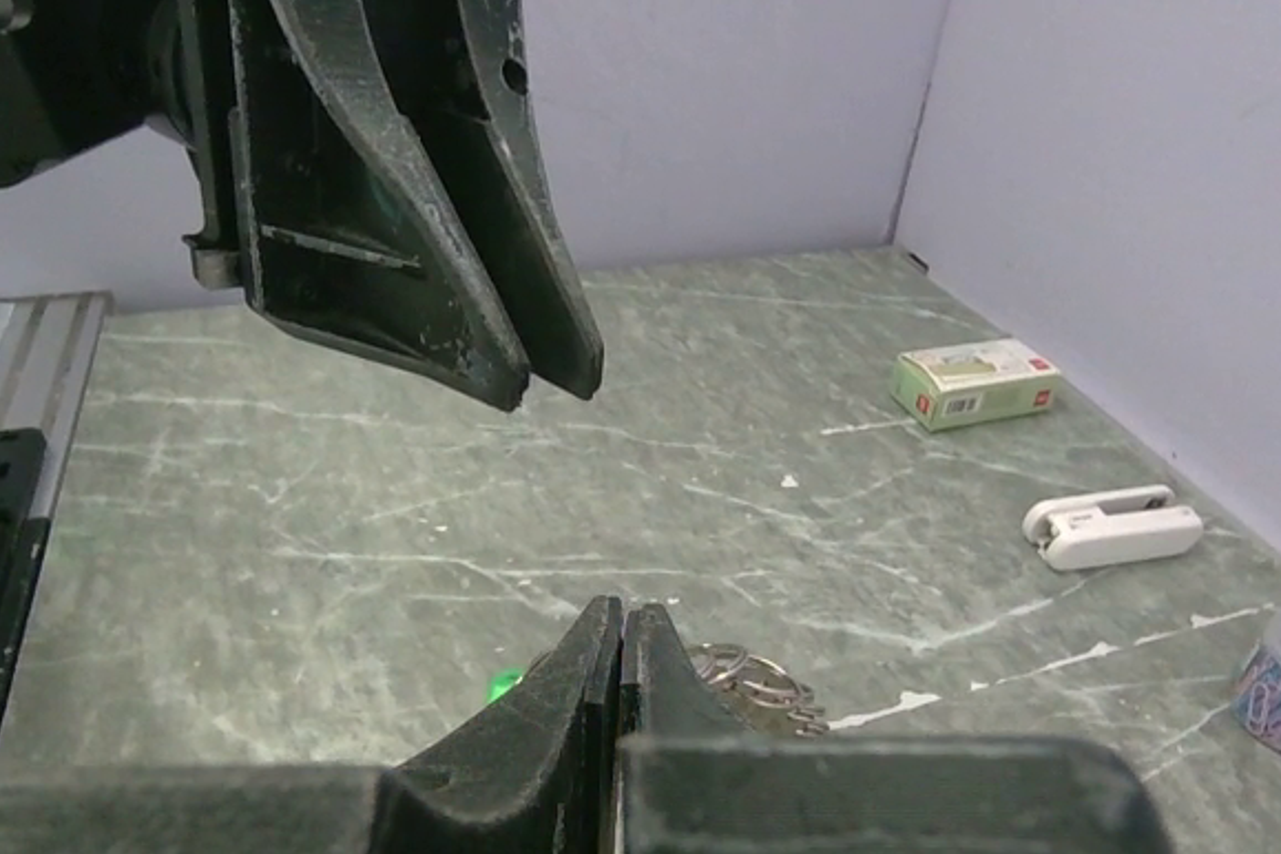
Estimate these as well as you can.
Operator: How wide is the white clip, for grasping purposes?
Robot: I'd say 4.5 centimeters.
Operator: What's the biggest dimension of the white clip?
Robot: My estimate is 10.2 centimeters.
